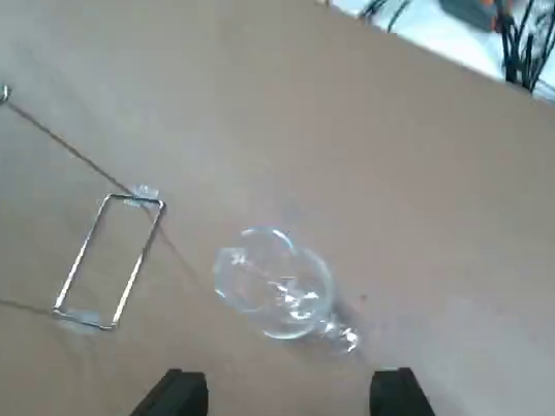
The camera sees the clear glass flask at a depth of 49 cm.
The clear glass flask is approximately 11 cm in width.
